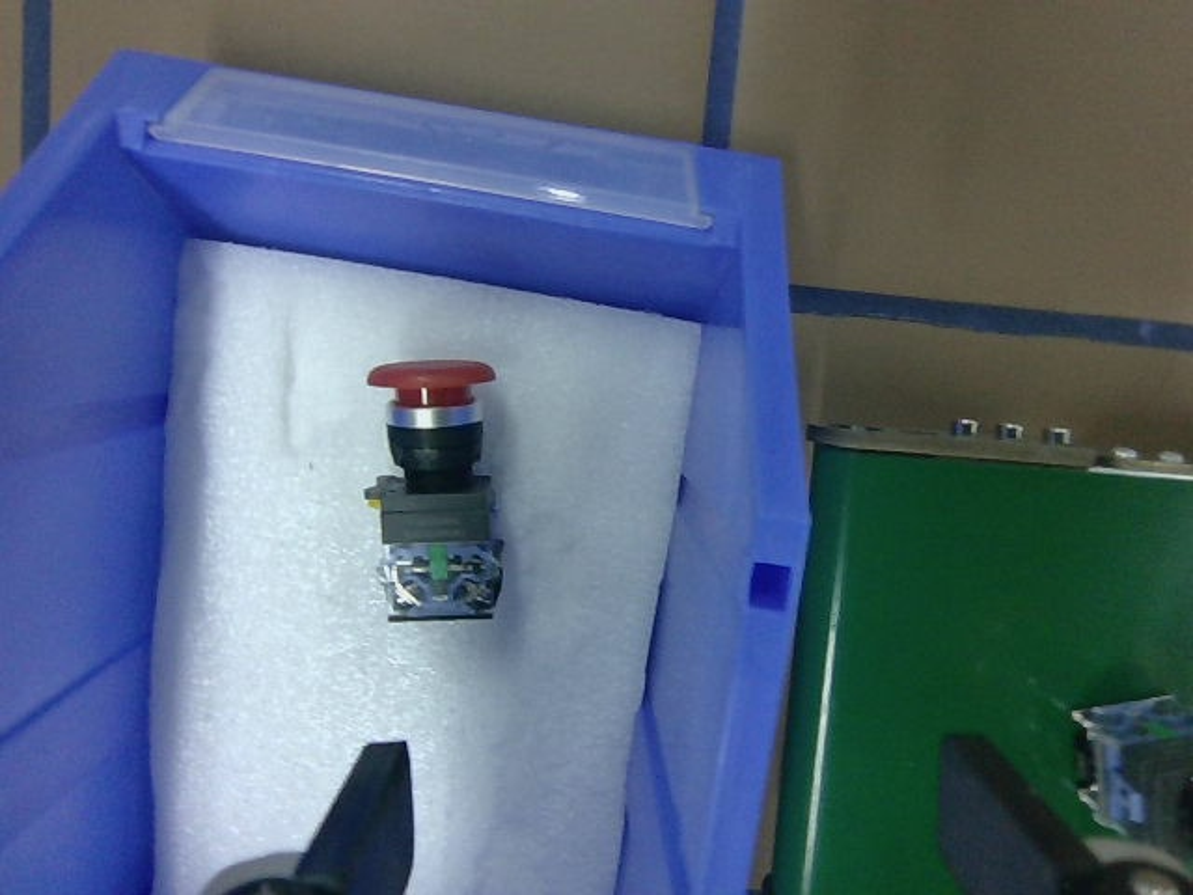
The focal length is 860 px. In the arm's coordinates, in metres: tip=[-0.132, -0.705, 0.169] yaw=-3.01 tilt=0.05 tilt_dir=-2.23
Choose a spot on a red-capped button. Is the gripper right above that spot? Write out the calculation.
Red-capped button: pixel (424, 383)
Spot straight below the gripper: (627, 588)
Error right in the picture: about -0.059 m
Error up in the picture: about 0.071 m
Picture right, in the arm's axes = (cos(yaw), sin(yaw)) = (cos(-3.01), sin(-3.01)) = (-0.991, -0.131)
Picture up, in the arm's axes = (-sin(yaw), cos(yaw)) = (0.131, -0.991)
Move = error right * picture right + error up * picture up = -0.059 * (-0.991, -0.131) + 0.071 * (0.131, -0.991) = (0.068, -0.063) m
Goal = tip + move = (-0.132, -0.705) + (0.068, -0.063) = (-0.064, -0.768) m
Distance to move = sqrt(0.068^2 + (-0.063)^2) = 0.093 m
Lined up (within 0.02 m)? 0.093 >= 0.02, so no
